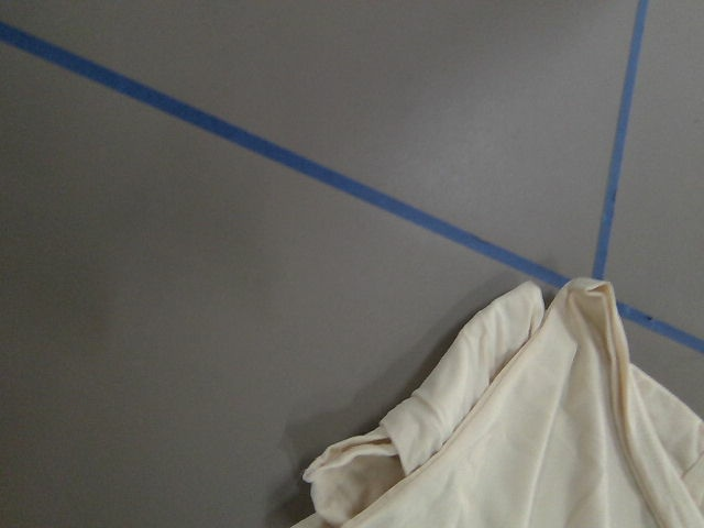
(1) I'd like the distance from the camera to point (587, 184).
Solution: About 14.6 in
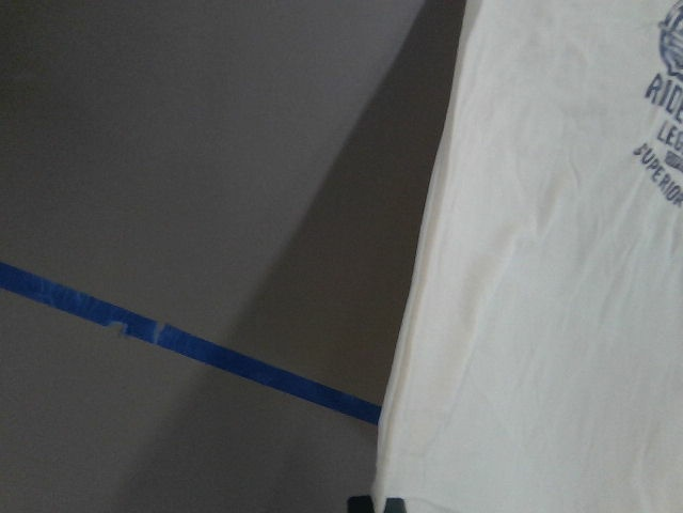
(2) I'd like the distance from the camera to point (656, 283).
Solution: About 11.9 in
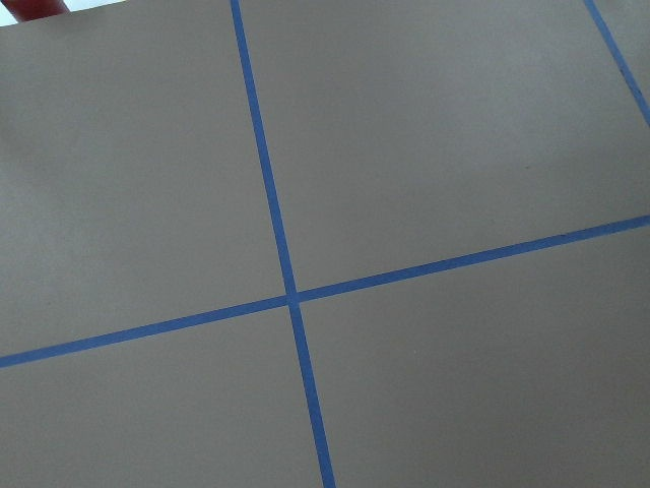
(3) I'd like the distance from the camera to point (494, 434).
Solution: About 15.6 in
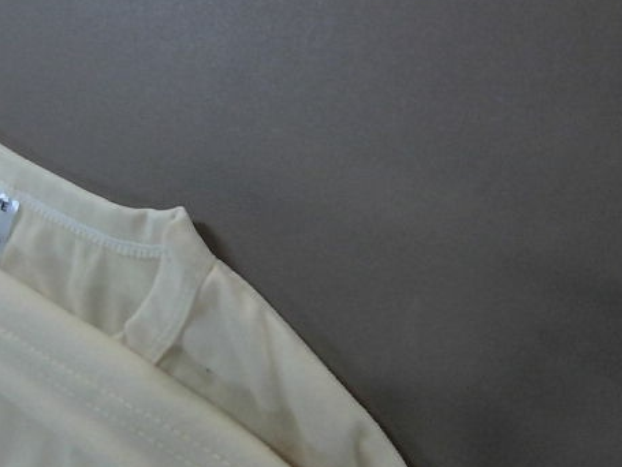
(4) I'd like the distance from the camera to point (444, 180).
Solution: About 6.9 in
